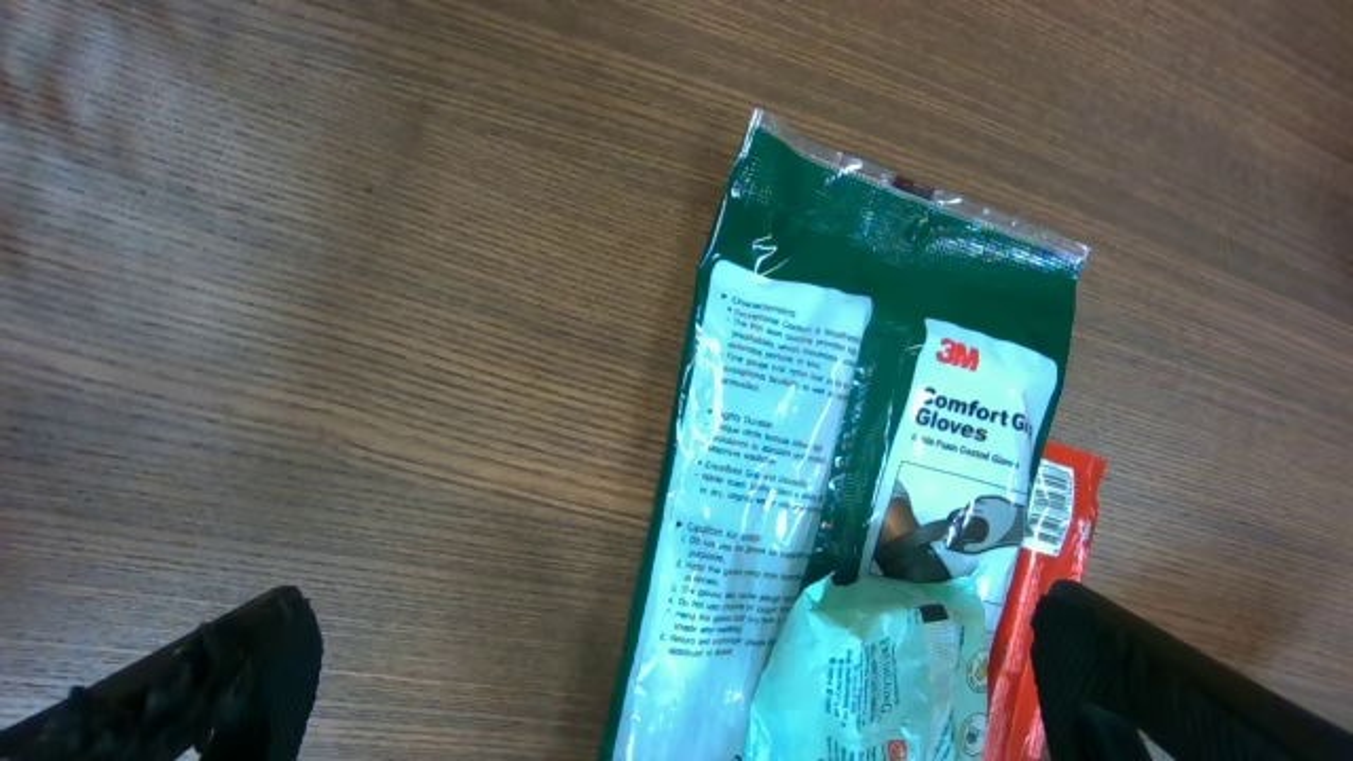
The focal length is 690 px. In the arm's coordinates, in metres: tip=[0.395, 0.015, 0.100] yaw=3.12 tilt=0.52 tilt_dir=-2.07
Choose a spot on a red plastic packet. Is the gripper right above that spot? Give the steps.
Red plastic packet: pixel (1072, 476)
Spot straight below the gripper: (576, 496)
Error right in the picture ≈ 0.174 m
Error up in the picture ≈ 0.002 m
Picture right, in the arm's axes = (cos(yaw), sin(yaw)) = (cos(3.12), sin(3.12)) = (-1.000, 0.022)
Picture up, in the arm's axes = (-sin(yaw), cos(yaw)) = (-0.022, -1.000)
Move = error right × picture right + error up × picture up = 0.174 × (-1.000, 0.022) + 0.002 × (-0.022, -1.000) = (-0.174, 0.002) m
New position = tip + move = (0.395, 0.015) + (-0.174, 0.002) = (0.221, 0.017) m
Length of the move = √((-0.174)² + 0.002²) = 0.174 m
Lined up (within 0.02 m)? 0.174 ≥ 0.02, so no
